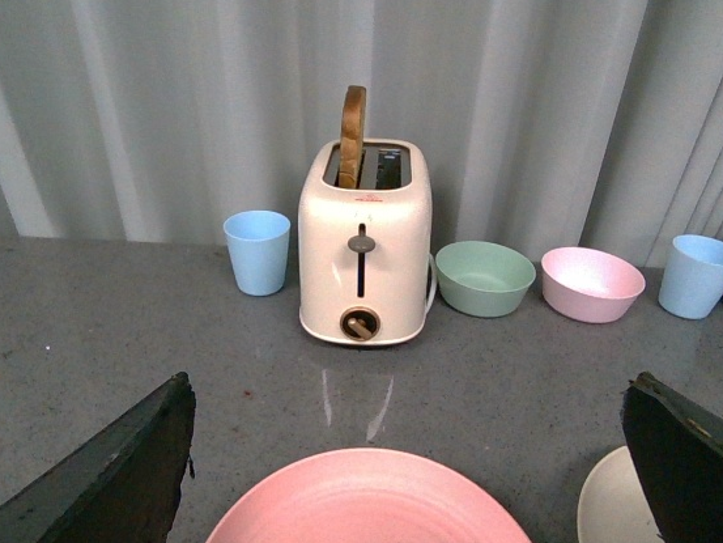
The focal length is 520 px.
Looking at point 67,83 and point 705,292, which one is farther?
point 67,83

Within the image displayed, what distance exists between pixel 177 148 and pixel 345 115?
0.30 m

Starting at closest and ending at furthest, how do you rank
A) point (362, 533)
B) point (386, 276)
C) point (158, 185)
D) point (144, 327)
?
point (362, 533), point (386, 276), point (144, 327), point (158, 185)

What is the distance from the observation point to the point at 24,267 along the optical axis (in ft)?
2.22

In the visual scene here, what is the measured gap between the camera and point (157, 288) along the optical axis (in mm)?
646

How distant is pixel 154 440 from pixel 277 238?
0.53 metres

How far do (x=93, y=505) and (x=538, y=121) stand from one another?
686 mm

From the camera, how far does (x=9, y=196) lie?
714mm

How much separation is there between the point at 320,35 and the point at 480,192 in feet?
0.92

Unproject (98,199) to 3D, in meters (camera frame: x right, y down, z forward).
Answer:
(-0.376, -0.103, 0.744)

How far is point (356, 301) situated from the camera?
50.8 cm

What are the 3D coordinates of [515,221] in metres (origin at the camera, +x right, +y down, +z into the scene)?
(0.218, -0.070, 0.741)

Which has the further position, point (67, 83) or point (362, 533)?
point (67, 83)

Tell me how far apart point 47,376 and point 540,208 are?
61.1 cm

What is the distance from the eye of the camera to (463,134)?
0.66 metres

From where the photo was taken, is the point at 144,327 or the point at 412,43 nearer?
the point at 144,327

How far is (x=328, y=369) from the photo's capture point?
52.7 cm

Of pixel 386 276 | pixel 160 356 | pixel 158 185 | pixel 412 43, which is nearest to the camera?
pixel 386 276

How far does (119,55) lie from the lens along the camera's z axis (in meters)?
0.61

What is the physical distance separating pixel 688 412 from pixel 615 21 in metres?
0.59

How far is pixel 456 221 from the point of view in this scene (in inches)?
28.29

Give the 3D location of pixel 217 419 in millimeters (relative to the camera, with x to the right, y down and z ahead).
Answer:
(-129, 132, 464)

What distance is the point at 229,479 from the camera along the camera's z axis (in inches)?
16.31
